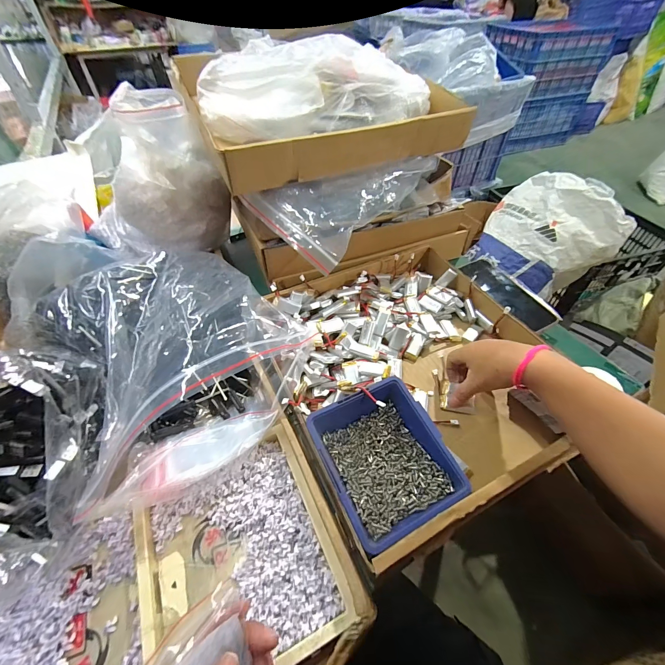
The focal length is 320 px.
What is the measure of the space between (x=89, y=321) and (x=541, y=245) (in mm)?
1198

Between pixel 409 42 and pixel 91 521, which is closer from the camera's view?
pixel 91 521

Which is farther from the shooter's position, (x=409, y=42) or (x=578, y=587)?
(x=409, y=42)

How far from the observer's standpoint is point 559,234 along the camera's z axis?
3.303 feet

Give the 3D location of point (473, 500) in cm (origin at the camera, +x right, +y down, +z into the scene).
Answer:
(13.3, 15.8, 30.1)

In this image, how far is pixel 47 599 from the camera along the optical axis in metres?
0.29

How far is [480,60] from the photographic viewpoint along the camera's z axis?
3.889 ft

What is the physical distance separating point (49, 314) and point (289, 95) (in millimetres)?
423

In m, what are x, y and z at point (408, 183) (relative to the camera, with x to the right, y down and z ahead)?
(0.113, -0.222, 0.476)

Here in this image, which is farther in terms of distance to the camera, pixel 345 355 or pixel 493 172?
pixel 493 172

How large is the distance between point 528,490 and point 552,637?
0.34m

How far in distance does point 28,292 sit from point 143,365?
0.25 m

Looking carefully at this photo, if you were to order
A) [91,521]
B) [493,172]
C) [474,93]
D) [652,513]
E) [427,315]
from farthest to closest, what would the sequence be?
[493,172] > [474,93] > [427,315] > [91,521] > [652,513]

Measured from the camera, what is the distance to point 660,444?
247 millimetres

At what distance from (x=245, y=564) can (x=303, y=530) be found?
0.200 feet

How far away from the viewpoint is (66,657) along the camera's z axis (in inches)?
10.42

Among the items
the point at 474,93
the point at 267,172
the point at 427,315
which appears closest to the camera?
the point at 267,172

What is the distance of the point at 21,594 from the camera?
28.6 centimetres

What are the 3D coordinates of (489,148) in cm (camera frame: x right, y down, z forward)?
(71.6, -84.1, 145.9)

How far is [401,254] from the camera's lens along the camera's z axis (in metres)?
0.56

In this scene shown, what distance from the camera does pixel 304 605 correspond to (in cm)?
28.1

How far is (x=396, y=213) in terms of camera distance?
19.80 inches

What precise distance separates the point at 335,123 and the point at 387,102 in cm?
7.6
